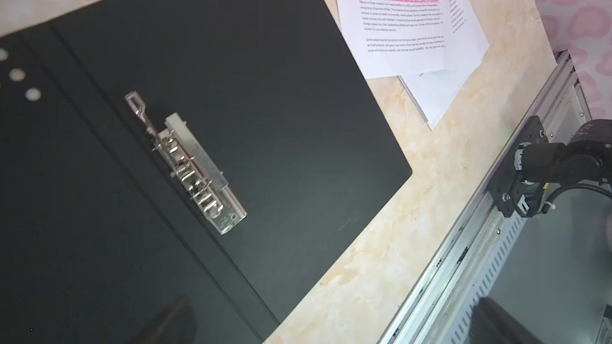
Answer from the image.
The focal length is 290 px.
In this image, the metal spine clip sits on the gripper's left.
The approach depth from the fingertips to the metal spine clip is about 16 cm.
